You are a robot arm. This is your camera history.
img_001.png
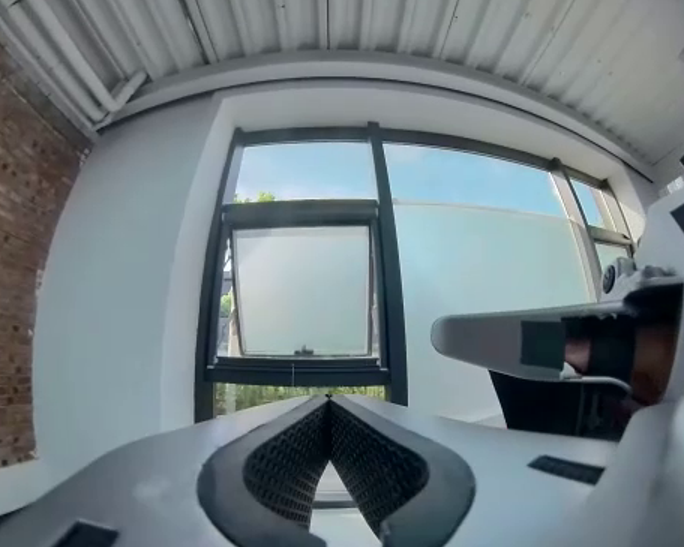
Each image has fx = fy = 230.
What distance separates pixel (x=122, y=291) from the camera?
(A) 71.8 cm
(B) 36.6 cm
A
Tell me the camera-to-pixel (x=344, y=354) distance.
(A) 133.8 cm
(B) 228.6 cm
A
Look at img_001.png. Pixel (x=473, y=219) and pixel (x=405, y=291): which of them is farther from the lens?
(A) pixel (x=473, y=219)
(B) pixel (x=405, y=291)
A
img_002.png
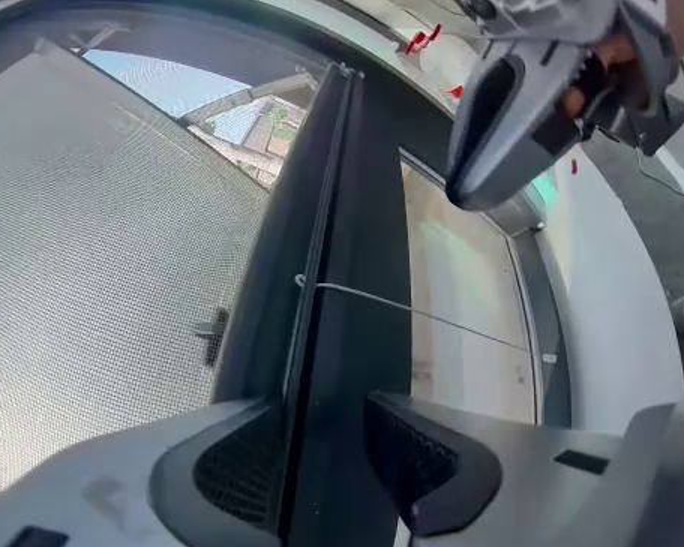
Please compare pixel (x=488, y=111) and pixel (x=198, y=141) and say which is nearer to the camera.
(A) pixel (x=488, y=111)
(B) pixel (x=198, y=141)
A
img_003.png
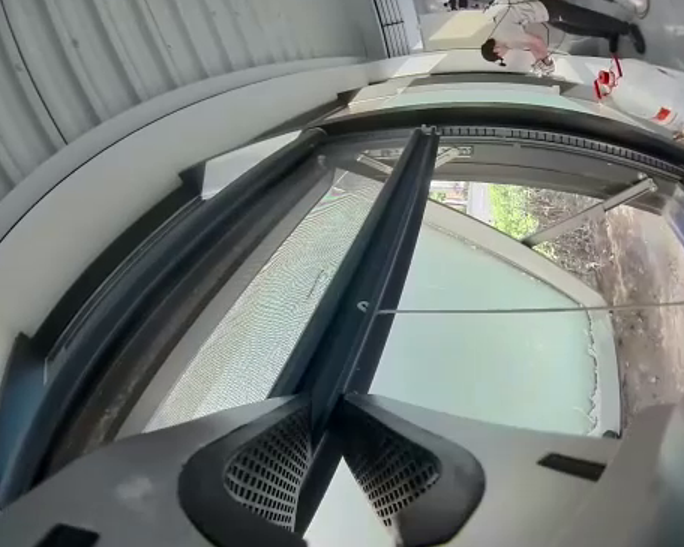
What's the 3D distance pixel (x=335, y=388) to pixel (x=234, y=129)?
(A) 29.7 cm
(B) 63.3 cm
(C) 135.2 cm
C
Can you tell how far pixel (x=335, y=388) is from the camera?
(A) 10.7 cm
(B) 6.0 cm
A
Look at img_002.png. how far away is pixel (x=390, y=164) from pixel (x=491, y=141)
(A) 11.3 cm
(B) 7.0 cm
A
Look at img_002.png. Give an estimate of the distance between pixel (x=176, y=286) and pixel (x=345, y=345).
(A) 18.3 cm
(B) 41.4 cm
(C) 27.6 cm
B
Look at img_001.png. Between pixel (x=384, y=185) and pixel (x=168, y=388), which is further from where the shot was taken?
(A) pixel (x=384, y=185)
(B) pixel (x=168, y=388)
A
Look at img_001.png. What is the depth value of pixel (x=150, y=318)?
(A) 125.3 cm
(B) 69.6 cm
B
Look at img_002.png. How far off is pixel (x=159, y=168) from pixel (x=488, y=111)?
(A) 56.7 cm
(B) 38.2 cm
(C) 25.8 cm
A
